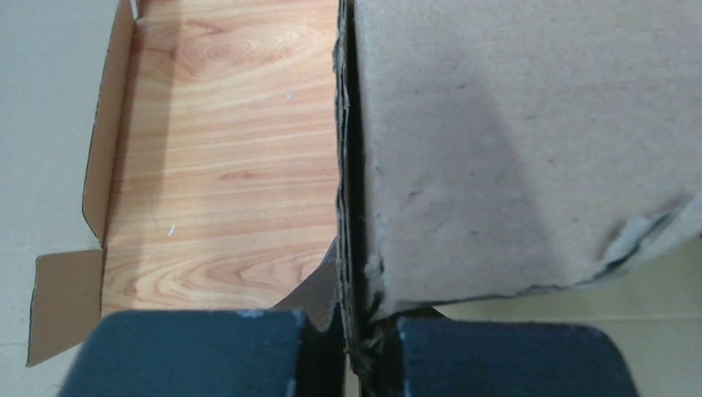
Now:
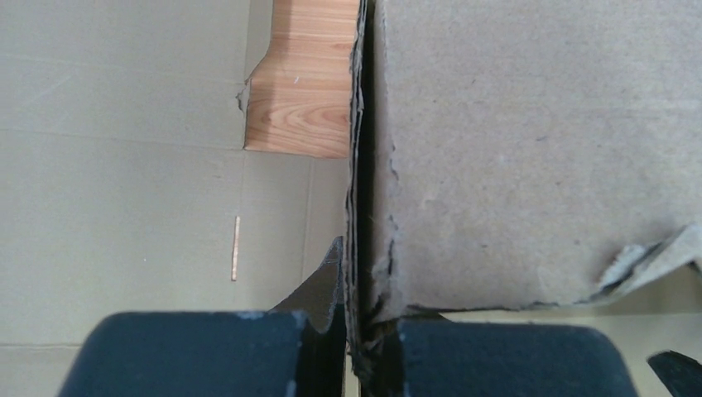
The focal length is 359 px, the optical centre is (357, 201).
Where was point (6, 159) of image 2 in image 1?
out of view
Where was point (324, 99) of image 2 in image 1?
[209, 251]
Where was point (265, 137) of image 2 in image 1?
hidden
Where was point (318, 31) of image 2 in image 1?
[199, 162]
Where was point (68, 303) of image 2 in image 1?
out of view
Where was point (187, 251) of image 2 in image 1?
out of view
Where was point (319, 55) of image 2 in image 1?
[201, 192]
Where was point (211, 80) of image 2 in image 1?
[61, 248]
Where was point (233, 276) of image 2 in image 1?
out of view
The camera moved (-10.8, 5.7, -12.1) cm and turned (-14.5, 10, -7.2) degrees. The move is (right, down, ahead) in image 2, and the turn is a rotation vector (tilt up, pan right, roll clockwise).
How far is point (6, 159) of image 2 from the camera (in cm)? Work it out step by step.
Same point in image 1: out of view, so can't triangulate
Depth by eye ~ 30.0 cm
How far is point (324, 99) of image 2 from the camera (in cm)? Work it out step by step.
Same point in image 1: (209, 251)
Lens distortion: small
With the camera's turn undone = (209, 251) rotated by (14.5, -10, 7.2) degrees = (129, 135)
Shift in x = 129 - 324 = -195 px
Pixels from centre = 129 - 357 = -228 px
Depth = (focal length * move right - pixels from centre * move ahead) / shift = (359 * (-10.8) - (-228) * (-12.1)) / (-195) = (-3877.2 - 2758.8) / (-195) = -6636 / (-195) = 34.0 cm
